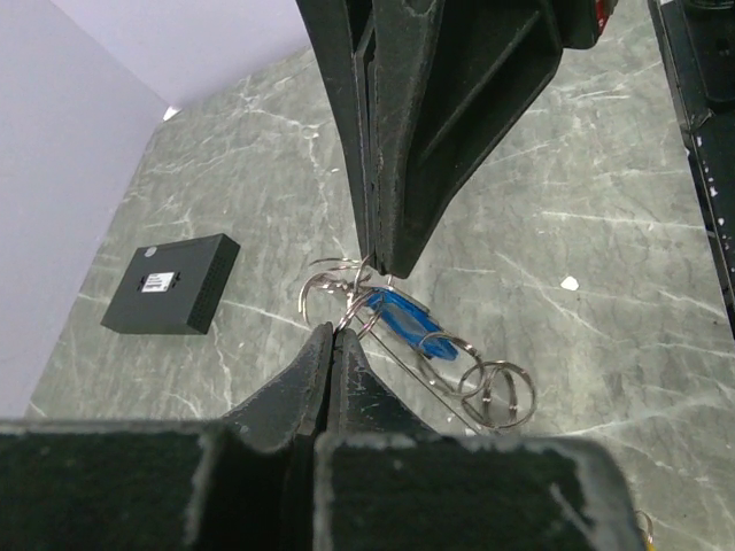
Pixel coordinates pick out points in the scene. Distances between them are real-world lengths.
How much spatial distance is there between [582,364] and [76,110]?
2.502 feet

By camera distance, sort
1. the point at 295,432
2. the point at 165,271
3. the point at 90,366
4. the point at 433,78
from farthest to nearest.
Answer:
1. the point at 90,366
2. the point at 165,271
3. the point at 433,78
4. the point at 295,432

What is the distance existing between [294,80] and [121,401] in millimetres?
428

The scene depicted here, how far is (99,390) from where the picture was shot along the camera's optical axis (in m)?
0.521

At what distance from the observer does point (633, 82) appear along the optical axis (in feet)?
1.136

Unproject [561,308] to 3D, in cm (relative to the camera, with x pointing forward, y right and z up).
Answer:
(29.5, 11.4, -1.9)

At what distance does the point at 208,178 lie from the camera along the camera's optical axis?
626 millimetres

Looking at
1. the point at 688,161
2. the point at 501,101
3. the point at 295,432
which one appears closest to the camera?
the point at 295,432

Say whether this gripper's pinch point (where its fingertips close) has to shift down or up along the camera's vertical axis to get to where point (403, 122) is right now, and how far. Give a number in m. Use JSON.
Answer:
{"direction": "up", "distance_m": 0.054}

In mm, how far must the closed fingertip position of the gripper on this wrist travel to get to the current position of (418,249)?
36

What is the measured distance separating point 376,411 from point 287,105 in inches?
22.88

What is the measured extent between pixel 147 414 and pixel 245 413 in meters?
0.432

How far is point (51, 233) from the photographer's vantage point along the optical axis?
25.96 inches

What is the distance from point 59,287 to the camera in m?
0.656

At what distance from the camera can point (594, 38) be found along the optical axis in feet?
0.448

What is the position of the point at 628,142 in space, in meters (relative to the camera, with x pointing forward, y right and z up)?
(0.325, 0.170, 0.086)

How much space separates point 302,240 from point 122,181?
1.509 ft

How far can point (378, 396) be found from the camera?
3.62 inches

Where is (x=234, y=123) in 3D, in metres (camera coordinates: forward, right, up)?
(0.665, -0.179, 0.205)

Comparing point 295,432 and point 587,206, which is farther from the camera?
point 587,206

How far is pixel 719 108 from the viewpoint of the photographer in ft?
0.977

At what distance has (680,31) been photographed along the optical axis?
339 mm

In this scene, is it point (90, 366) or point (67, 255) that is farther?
point (67, 255)

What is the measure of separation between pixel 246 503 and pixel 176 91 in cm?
91.7

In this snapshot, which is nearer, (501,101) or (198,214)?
(501,101)

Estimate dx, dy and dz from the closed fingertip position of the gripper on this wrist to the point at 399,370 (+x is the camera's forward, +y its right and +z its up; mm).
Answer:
(185, 30, -45)

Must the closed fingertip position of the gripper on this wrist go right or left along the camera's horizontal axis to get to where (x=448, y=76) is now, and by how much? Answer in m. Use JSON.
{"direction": "right", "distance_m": 0.029}
